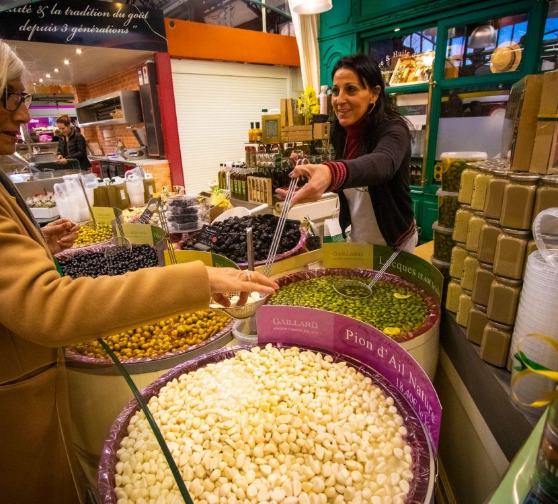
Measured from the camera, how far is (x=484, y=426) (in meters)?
0.92

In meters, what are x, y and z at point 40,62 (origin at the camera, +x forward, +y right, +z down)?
(6.43, -4.19, -3.33)

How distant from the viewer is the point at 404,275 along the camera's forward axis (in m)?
1.53

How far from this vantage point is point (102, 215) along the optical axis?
248 cm

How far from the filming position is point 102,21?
5324 millimetres

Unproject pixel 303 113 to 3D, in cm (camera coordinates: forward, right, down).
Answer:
(364, 24, -138)

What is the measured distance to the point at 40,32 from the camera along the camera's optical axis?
4883 millimetres

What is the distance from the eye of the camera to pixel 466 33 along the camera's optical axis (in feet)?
13.6

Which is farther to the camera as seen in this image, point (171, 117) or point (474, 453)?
point (171, 117)

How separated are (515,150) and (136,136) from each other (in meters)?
7.63

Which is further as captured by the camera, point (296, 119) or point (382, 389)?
point (296, 119)

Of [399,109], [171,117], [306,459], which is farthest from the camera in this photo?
[171,117]

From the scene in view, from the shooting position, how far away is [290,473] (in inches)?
31.5

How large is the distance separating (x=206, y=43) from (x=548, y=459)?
7313mm

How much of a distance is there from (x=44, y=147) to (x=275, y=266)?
8.07 meters

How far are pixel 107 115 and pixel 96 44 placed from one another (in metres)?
3.37

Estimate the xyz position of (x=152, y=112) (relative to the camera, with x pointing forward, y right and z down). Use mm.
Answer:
(6348, -2187, -2420)

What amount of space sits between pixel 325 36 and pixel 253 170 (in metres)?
3.70

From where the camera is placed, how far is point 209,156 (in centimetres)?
715

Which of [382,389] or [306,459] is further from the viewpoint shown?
[382,389]

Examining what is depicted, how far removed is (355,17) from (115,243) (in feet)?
15.9

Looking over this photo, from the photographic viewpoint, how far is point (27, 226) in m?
0.89

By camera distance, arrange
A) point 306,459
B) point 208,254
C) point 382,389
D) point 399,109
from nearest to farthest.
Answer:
point 306,459 < point 382,389 < point 208,254 < point 399,109
